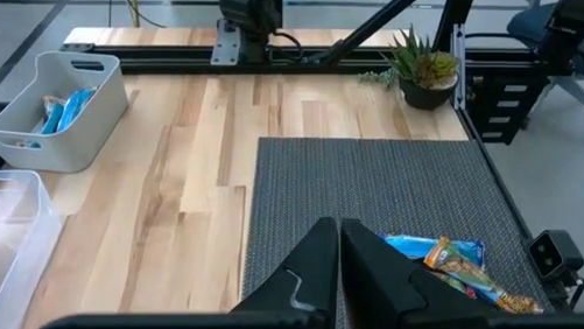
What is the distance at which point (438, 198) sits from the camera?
528mm

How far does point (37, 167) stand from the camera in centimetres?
55.1

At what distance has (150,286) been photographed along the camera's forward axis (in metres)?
0.44

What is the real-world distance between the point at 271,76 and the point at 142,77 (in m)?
0.24

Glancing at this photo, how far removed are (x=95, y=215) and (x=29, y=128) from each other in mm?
216

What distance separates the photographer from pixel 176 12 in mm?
2694

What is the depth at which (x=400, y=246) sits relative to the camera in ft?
1.48

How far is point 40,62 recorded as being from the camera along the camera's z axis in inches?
24.52

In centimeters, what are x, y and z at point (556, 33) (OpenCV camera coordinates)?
(49.6, -24.6, 68.8)

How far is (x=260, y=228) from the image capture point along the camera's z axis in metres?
0.49

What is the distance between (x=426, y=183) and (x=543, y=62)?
16.56 inches

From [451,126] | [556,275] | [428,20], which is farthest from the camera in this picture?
[428,20]

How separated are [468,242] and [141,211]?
0.43 m

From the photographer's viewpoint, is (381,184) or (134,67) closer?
(381,184)

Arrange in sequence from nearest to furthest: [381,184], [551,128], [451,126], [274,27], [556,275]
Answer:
[556,275], [381,184], [451,126], [274,27], [551,128]

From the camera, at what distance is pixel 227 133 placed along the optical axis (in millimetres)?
617

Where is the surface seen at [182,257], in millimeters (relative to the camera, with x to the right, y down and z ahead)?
(-134, 113, 464)

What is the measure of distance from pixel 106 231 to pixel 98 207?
0.04 metres

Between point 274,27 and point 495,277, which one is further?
point 274,27

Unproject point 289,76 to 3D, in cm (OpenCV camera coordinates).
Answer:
(-0.4, -16.9, 72.7)

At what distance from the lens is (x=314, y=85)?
0.71 m

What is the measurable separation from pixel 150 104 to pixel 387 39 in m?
0.49

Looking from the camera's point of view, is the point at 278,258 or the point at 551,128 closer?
the point at 278,258
